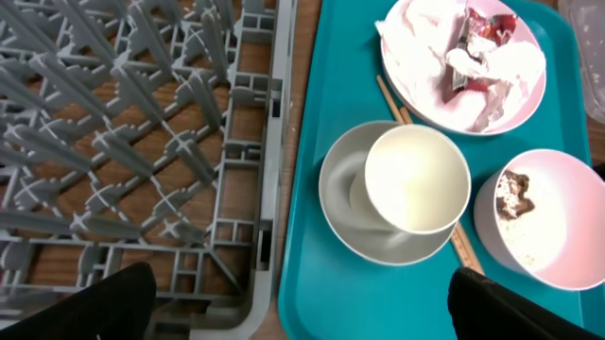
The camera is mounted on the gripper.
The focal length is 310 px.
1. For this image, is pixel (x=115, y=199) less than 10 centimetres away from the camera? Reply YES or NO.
NO.
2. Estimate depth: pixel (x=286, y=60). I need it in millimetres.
215 millimetres.
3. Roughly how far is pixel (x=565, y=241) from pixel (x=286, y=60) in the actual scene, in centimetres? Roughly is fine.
30 centimetres.
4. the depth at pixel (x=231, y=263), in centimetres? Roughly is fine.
26 centimetres.
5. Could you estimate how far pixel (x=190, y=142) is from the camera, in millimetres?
196 millimetres.
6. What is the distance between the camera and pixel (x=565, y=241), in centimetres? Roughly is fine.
28 centimetres.
